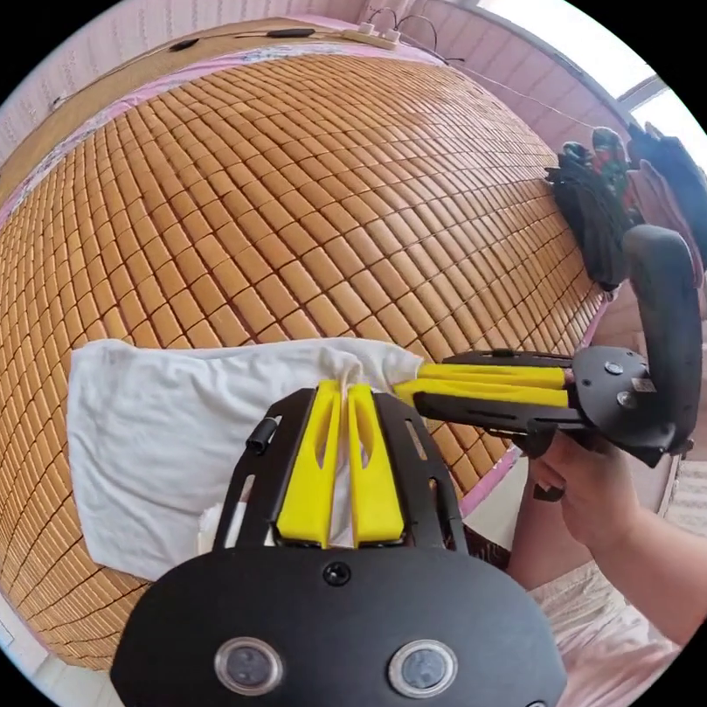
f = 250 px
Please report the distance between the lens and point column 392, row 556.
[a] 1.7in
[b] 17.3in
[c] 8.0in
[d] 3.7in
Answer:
a
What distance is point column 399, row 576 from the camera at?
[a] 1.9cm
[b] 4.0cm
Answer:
b
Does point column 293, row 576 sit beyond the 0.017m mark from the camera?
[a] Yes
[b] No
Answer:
a
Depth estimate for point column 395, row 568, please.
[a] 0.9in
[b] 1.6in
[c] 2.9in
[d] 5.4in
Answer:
b
